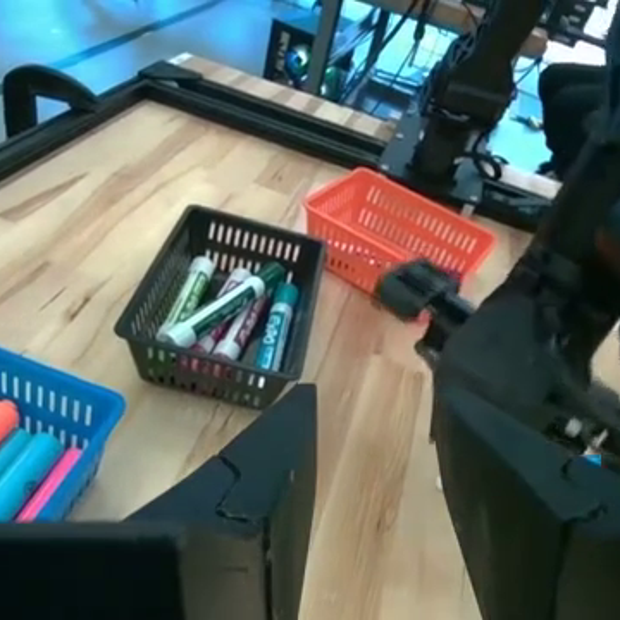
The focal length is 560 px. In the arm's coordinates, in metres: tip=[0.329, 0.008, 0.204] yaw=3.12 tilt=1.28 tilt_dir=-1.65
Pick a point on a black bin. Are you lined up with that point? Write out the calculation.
Black bin: at (226, 309)
Where the gripper would land, going straight down: below the picture
Offset right in the picture ≈ -0.051 m
Offset up in the picture ≈ 0.239 m
Picture right, in the arm's axes = (cos(yaw), sin(yaw)) = (cos(3.12), sin(3.12)) = (-1.000, 0.022)
Picture up, in the arm's axes = (-sin(yaw), cos(yaw)) = (-0.022, -1.000)
Move = offset right × picture right + offset up × picture up = -0.051 × (-1.000, 0.022) + 0.239 × (-0.022, -1.000) = (0.046, -0.240) m
Goal = tip + move = (0.329, 0.008) + (0.046, -0.240) = (0.375, -0.232) m
Distance to move = √(0.046² + (-0.240)²) = 0.244 m
Lined up (within 0.02 m)? 0.244 ≥ 0.02, so no
